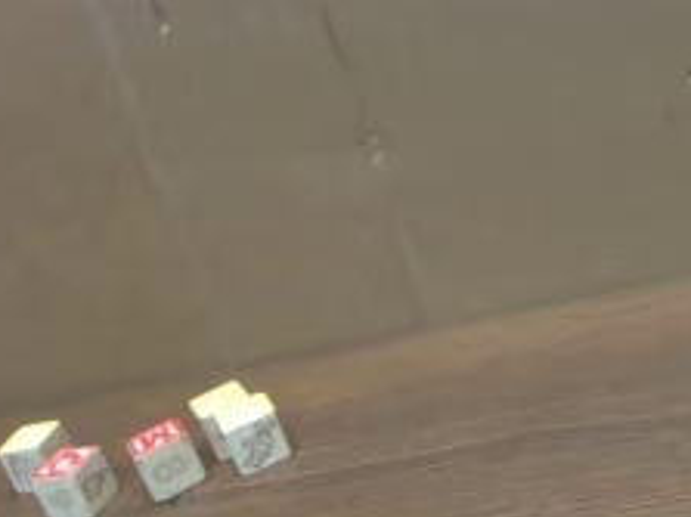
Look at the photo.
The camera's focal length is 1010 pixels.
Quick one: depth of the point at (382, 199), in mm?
632 mm
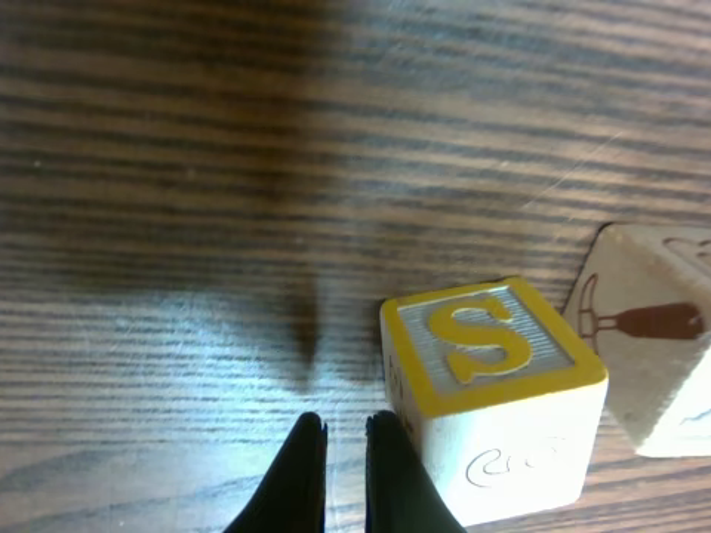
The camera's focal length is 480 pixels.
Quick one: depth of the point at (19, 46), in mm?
62 mm
